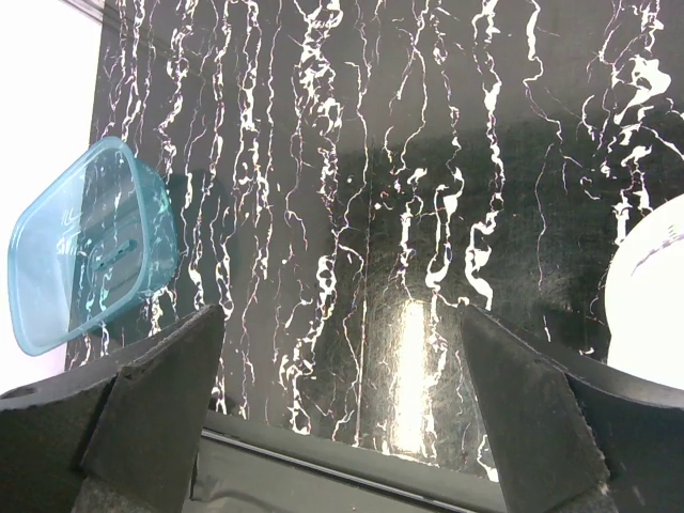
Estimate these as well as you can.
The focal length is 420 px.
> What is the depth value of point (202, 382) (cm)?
12.7 centimeters
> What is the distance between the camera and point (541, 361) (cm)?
9.3 centimeters
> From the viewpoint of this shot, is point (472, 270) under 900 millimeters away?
yes
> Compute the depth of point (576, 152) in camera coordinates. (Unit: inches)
14.3 inches
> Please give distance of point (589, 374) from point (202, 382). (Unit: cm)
10.4 centimeters
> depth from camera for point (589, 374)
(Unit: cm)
8.5 centimeters
